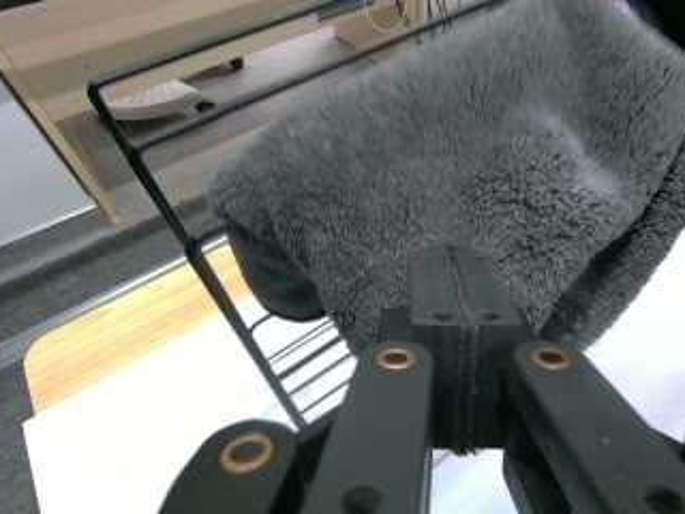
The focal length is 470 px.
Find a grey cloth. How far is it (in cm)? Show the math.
Position in the image: (536, 144)
Opposite edges: (439, 39), (590, 341)
Apparent span = √((590 - 439)² + (341 - 39)²) = 338 px
True span ≈ 11.8 cm
Depth = focal length · true span / apparent span = 470 · 11.8 / 338 = 16.4 cm
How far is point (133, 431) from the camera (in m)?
0.356
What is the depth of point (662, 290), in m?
0.423
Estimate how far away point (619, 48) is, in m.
0.150
